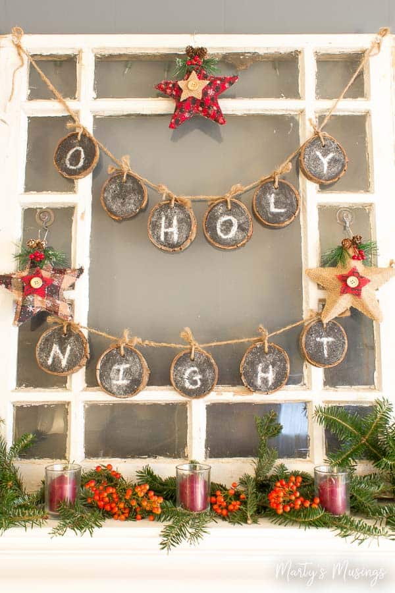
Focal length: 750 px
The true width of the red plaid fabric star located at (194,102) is 105 mm.
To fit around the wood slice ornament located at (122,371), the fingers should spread 82 mm.
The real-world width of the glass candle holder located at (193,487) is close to 46 mm.
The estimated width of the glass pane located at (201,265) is 337 mm.
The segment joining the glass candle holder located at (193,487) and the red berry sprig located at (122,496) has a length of 105 mm.
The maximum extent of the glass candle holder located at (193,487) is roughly 69 mm.
